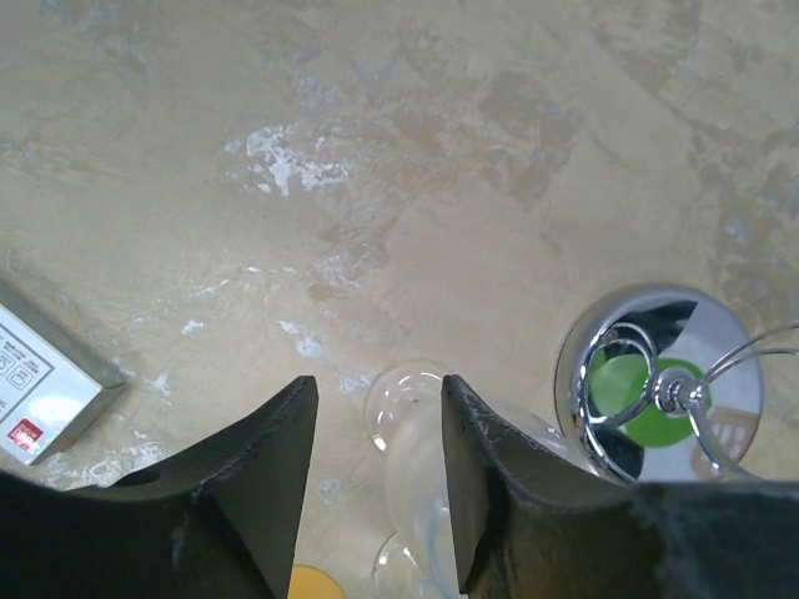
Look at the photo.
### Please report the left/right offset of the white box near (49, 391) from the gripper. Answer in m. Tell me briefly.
0.182m left to line up with the white box near (49, 391).

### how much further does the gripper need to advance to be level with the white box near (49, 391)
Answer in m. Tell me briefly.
Estimated 0.058m.

